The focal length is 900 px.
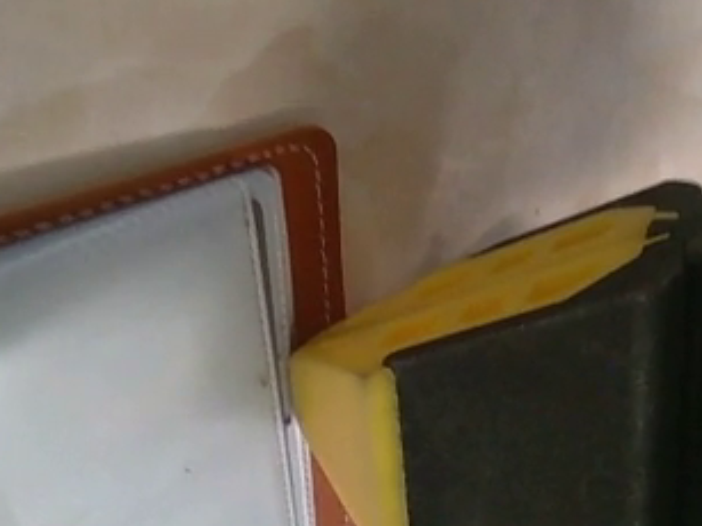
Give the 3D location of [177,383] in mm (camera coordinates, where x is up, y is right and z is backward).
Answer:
(-18, -26, -131)

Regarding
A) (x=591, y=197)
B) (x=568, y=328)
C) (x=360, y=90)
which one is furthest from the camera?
(x=591, y=197)

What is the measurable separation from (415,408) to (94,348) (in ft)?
0.142

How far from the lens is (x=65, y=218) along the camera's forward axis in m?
0.120

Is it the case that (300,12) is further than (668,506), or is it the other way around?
(300,12)

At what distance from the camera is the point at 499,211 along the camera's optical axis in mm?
180

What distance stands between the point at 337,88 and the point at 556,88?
5.3 centimetres

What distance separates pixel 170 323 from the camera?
127mm

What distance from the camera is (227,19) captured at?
12.9 cm

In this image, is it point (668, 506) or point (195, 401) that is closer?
point (668, 506)

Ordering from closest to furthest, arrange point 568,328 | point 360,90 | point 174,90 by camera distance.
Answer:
point 568,328
point 174,90
point 360,90

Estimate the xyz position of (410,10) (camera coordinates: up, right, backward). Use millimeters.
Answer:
(41, 10, -149)

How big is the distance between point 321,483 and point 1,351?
7.3 cm

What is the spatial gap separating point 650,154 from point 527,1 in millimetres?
59

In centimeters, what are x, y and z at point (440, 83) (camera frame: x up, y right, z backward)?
(3.1, 1.5, -15.9)

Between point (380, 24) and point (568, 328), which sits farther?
point (380, 24)

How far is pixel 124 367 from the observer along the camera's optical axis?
12.4cm

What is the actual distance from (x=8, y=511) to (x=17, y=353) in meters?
0.023

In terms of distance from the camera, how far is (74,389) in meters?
0.119

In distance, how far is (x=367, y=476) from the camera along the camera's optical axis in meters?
0.126

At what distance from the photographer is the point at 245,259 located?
137mm

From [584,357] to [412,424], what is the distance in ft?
0.083

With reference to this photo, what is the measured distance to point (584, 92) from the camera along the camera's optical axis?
0.603 ft
